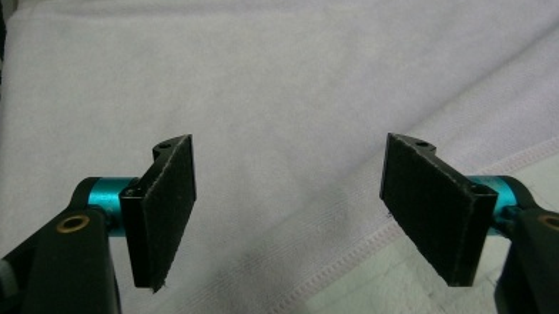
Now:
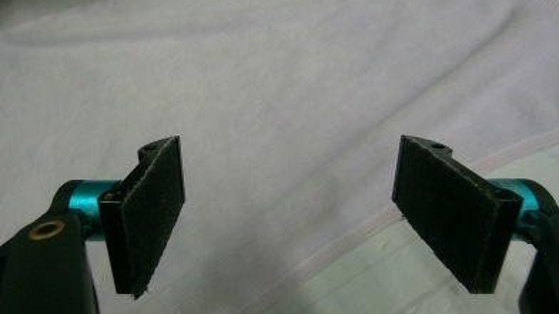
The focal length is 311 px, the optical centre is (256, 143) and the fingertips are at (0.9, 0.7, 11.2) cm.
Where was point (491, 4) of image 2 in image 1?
out of view
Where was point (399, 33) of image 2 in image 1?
[459, 18]
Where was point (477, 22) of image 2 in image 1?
[538, 9]
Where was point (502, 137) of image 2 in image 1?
out of view
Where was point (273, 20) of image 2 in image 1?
[328, 0]
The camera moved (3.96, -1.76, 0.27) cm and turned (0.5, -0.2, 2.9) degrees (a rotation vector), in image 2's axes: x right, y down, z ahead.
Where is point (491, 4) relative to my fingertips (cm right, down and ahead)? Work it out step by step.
In image 1: out of view, so can't triangulate
Estimated depth ≈ 22.2 cm
Right of the camera ≈ 17.0 cm
Down from the camera ≈ -10.0 cm
From the fingertips = (right, down, depth) - fingertips = (17.0, -10.0, 22.2) - (0.9, 0.7, 11.2) = (16.1, -10.7, 11.0) cm
Would closing now pinch that exact spot? no
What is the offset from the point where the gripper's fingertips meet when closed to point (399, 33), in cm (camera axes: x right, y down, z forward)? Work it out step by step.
In image 1: (459, 18)
Lens distortion: small
Without the rotation = (459, 18) rotated by (-0.5, 0.2, -2.9) degrees = (453, 11)
Parallax in x = 453 - 399 = 54 px
Pixels from centre = 453 - 256 = 197 px
Depth = (focal length × move right - pixels from centre × move ahead) / parallax = (311 × 3.96 - 197 × 0.27) / 54 = (1231.56 - 53.19) / 54 = 1178.37 / 54 = 21.8 cm
Right of the camera = (x - centre x) × depth / focal length = (399 - 256) × 21.8 / 311 = 10.0 cm
Down from the camera = (y - centre y) × depth / focal length = (33 - 143) × 21.8 / 311 = -7.7 cm
From the fingertips = (right, down, depth) - fingertips = (10.0, -7.7, 21.8) - (0.9, 0.7, 11.2) = (9.1, -8.4, 10.6) cm
Would closing now pinch that exact spot? no
